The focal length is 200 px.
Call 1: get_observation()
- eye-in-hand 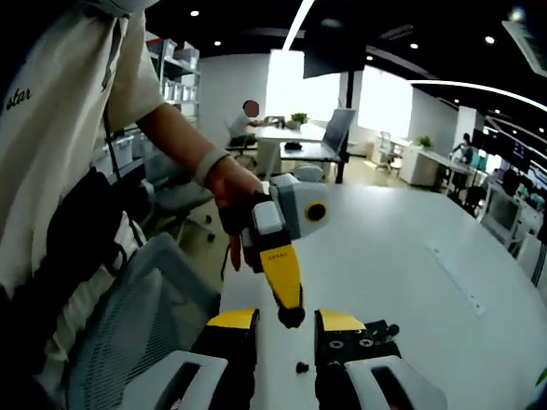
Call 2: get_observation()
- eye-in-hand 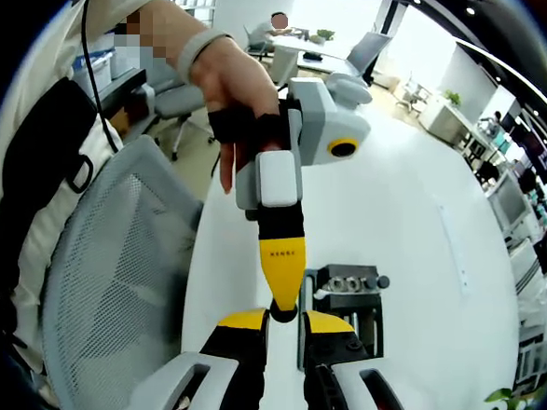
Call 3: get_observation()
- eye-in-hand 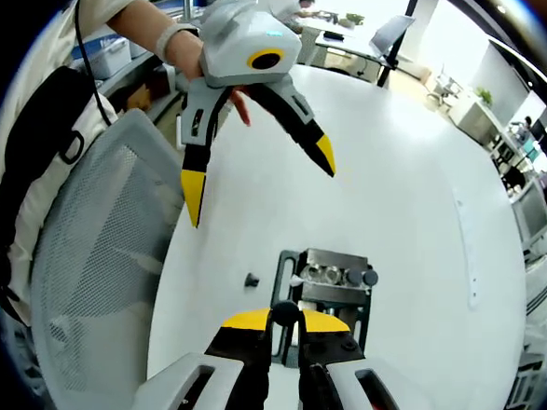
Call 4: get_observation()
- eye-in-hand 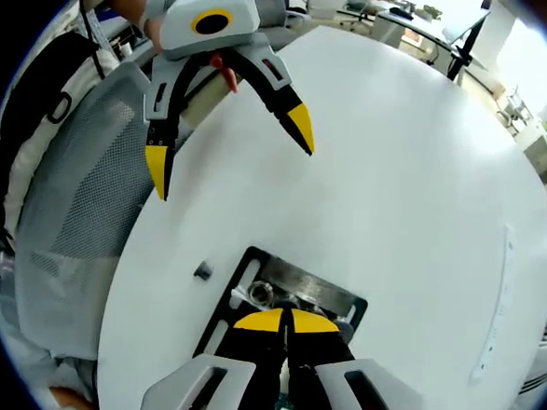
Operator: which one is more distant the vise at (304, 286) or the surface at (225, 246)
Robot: The surface at (225, 246).
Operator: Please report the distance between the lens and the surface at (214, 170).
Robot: About 239 mm.
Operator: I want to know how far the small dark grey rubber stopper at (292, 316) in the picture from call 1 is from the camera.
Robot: About 116 mm.
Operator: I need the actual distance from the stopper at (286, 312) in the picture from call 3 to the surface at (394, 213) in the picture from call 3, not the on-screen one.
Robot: About 297 mm.
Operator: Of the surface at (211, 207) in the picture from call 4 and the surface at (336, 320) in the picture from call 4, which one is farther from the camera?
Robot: The surface at (211, 207) in the picture from call 4.
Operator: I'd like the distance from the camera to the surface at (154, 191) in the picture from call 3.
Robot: About 277 mm.
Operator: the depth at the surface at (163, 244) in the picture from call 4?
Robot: About 209 mm.
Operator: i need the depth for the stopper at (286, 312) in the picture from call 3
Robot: About 105 mm.
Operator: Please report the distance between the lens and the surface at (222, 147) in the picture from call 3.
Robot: About 351 mm.
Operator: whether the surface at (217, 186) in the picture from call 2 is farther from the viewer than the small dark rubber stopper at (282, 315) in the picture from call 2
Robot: Yep.
